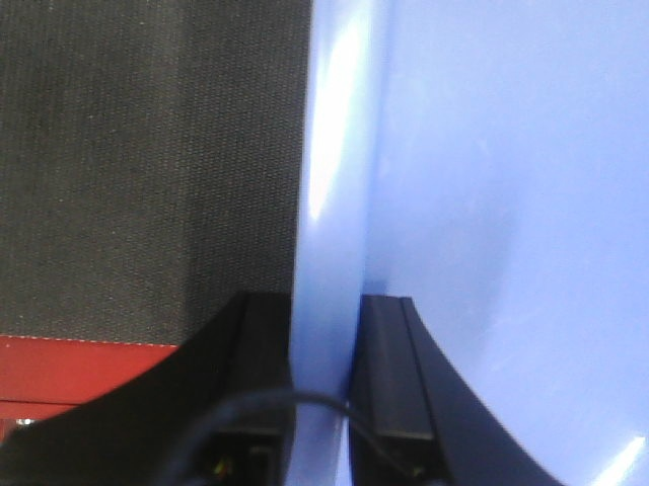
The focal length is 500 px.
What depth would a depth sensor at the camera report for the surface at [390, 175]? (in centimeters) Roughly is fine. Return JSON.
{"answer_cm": 14}
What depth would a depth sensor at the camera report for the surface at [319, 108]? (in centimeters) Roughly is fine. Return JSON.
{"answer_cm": 9}
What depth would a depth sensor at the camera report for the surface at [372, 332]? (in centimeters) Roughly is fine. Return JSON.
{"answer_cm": 10}
